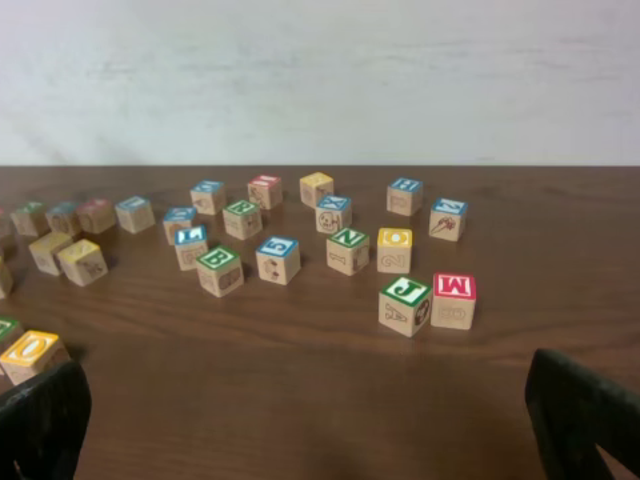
Operator: If the photo is flipped horizontally, on which side of the yellow block near x=28, y=348 would the yellow-faced cube near x=396, y=238 appear: left or right?
Robot: Left.
Operator: After a horizontal flip of this photo, the small wooden cube near x=404, y=295 would be on which side of the gripper: left or right?
Robot: Left.
Operator: If a sideways scanning beam hits the yellow block near x=28, y=348 after the small wooden cube near x=404, y=295, is it travelling toward the left or right?
Robot: Left.
